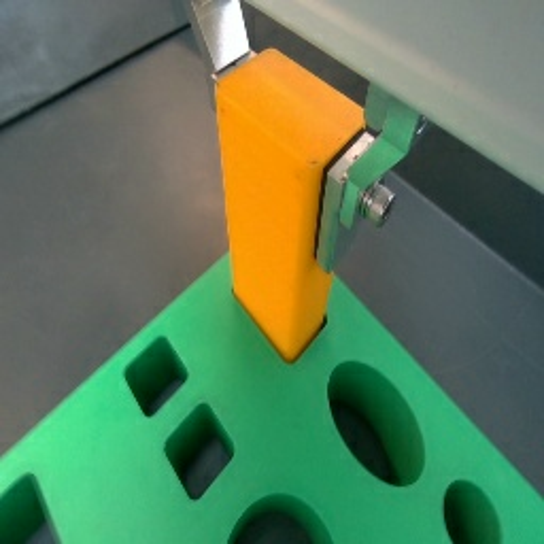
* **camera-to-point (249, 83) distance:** 12.4 cm
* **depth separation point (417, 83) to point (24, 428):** 13.9 cm
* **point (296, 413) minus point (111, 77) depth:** -21.7 cm
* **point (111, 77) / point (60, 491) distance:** 35.0 cm
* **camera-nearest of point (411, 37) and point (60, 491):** Point (411, 37)
